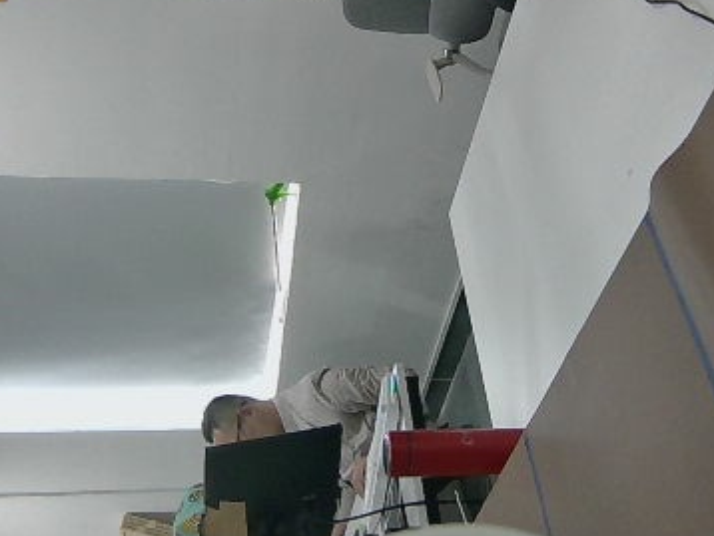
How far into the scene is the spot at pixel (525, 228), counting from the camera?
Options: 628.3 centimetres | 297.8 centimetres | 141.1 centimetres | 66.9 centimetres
141.1 centimetres

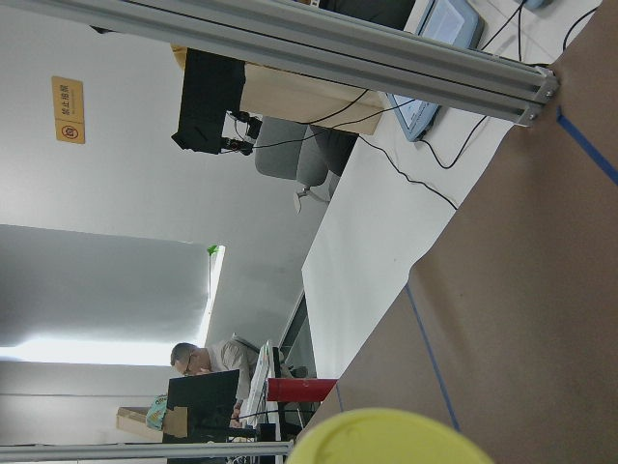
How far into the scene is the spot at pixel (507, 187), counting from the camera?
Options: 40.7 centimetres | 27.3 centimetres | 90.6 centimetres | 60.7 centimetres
60.7 centimetres

